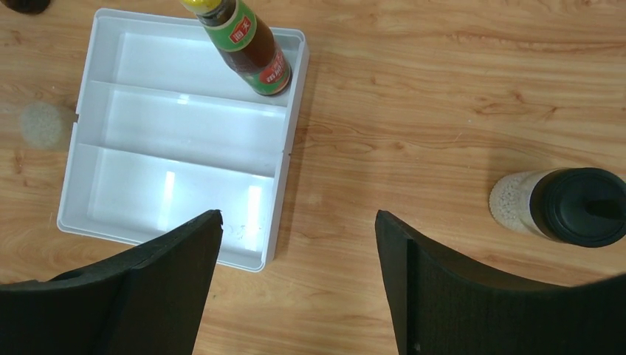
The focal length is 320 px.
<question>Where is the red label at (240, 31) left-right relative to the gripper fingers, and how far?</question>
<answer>left by 5.0 centimeters</answer>
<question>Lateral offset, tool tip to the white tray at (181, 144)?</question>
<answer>left by 16.1 centimeters</answer>
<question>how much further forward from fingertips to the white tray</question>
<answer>approx. 21.3 centimeters</answer>
